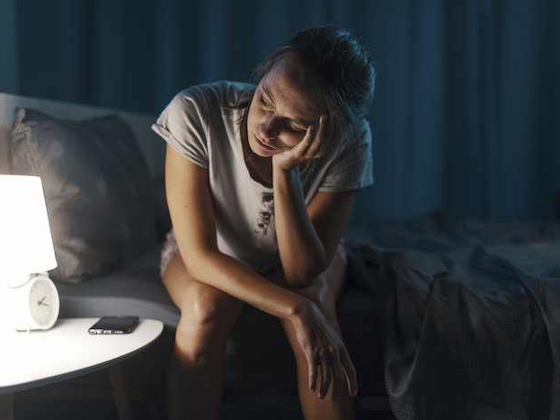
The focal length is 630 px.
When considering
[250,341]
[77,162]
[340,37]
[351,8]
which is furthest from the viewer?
[351,8]

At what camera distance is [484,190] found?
3.45 m

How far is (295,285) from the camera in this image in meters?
1.31

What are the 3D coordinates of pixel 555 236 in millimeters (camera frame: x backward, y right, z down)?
(-2323, 1012, 99)

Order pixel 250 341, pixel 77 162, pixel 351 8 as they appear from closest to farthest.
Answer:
pixel 250 341
pixel 77 162
pixel 351 8

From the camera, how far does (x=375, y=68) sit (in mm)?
1230

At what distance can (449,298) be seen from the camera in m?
1.36

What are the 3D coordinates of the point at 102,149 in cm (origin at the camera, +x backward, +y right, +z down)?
(-187, -52, -18)

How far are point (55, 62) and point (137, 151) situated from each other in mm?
944

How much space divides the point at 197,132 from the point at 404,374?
0.66 meters

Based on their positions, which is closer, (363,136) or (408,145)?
(363,136)

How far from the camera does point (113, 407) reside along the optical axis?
166cm

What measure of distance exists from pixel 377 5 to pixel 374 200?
1057mm

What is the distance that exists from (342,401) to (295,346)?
0.14 m

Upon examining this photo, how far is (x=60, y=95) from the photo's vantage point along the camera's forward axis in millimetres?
2818

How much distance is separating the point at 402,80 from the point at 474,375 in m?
2.41

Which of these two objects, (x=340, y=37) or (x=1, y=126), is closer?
(x=340, y=37)

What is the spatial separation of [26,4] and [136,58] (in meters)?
1.02

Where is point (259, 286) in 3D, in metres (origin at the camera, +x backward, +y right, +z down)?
(-1.21, -0.04, 0.15)

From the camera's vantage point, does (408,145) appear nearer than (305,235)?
No

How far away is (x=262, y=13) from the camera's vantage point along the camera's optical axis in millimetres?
3465

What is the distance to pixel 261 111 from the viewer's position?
116 cm

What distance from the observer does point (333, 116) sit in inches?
44.9
